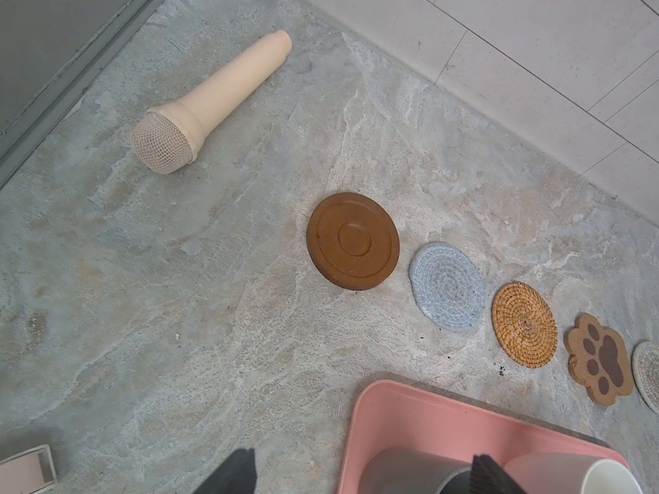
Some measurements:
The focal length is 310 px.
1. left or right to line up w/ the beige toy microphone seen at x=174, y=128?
left
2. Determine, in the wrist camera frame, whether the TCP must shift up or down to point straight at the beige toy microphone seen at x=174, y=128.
up
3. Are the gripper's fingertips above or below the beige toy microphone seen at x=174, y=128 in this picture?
below
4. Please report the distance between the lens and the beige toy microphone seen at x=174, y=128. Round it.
11 in
